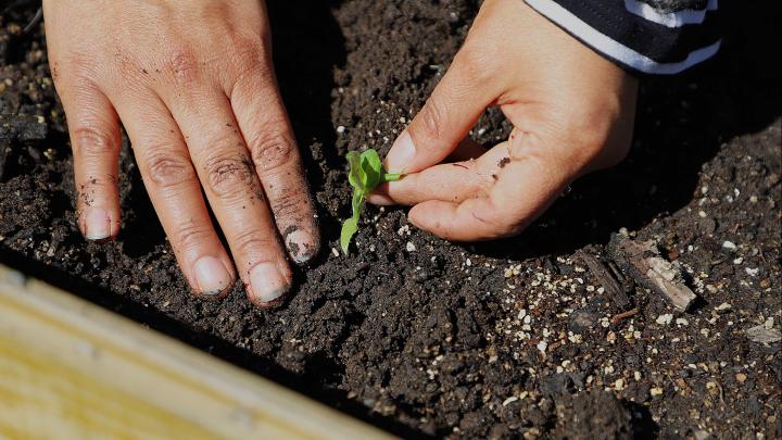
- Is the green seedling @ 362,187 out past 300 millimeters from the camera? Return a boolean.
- True
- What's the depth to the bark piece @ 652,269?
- Estimated at 42.4 centimeters.
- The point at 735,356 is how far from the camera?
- Somewhere near 40.9 centimeters.
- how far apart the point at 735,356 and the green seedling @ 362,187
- approx 15.8 centimeters
